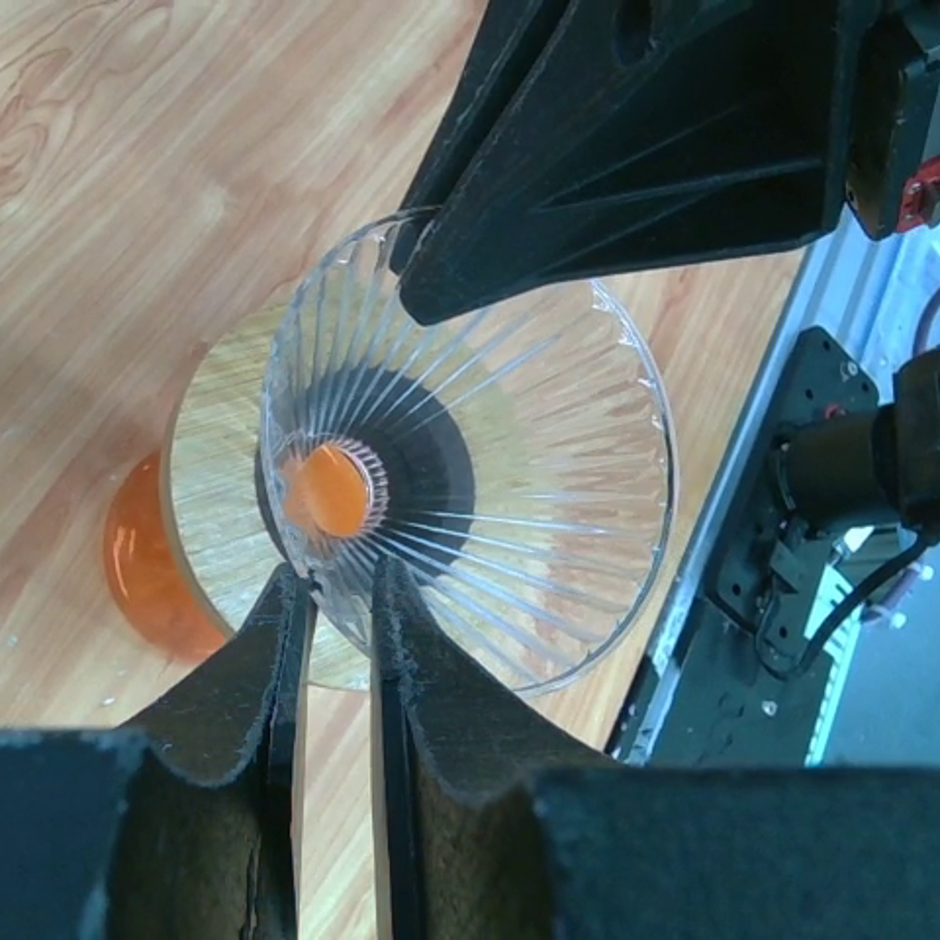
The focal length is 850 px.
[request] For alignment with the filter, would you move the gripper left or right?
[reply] right
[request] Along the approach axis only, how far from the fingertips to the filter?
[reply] 56 mm
